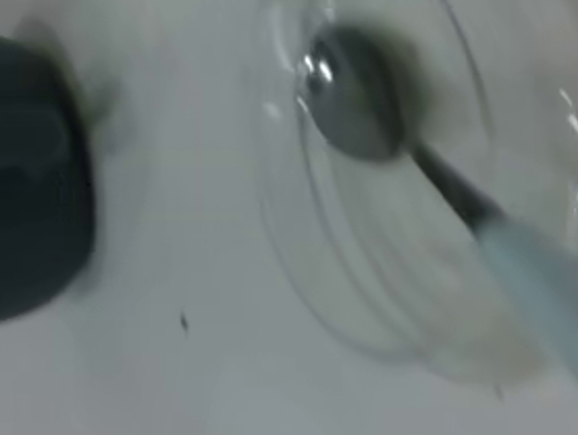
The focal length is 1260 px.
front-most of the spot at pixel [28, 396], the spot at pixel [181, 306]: The spot at pixel [181, 306]
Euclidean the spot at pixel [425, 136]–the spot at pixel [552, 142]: 33 mm
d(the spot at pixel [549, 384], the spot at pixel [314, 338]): 78 mm
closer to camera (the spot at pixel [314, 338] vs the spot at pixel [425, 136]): The spot at pixel [425, 136]
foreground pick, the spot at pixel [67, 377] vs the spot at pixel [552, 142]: The spot at pixel [552, 142]
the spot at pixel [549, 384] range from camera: 219 mm
